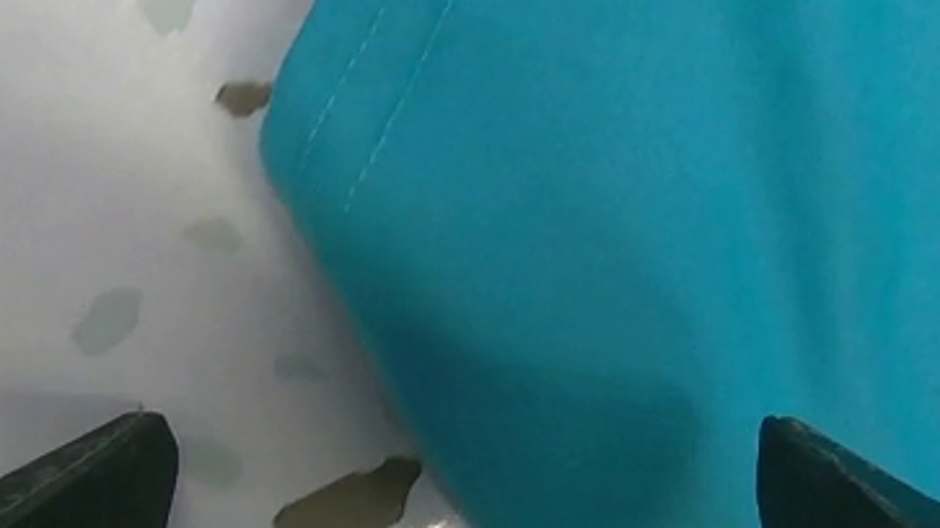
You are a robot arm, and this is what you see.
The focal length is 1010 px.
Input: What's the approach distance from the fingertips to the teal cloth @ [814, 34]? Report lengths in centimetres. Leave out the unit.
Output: 6.6
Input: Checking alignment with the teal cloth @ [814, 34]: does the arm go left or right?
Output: right
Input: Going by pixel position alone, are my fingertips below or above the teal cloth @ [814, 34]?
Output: below
